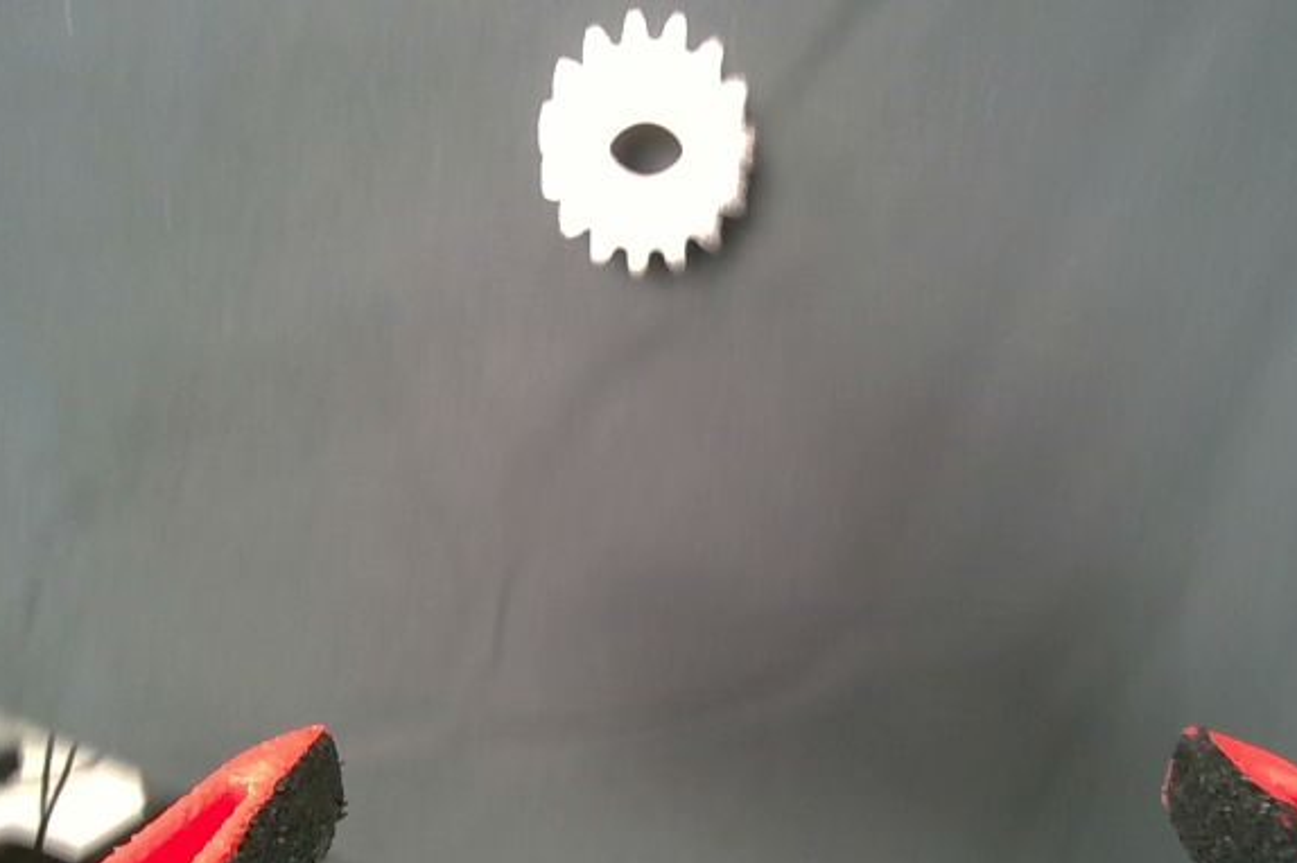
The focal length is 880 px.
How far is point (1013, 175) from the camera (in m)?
0.18
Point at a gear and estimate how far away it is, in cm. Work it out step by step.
Position in the image: (640, 80)
Edges: (542, 150), (751, 132)
Apparent size = sqrt((751 - 542)^2 + (150 - 132)^2) = 210 px
True size: about 4.0 cm
Distance = focal length * true size / apparent size = 880 * 4.0 / 210 = 16.8 cm
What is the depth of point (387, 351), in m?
0.20
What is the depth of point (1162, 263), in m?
0.19
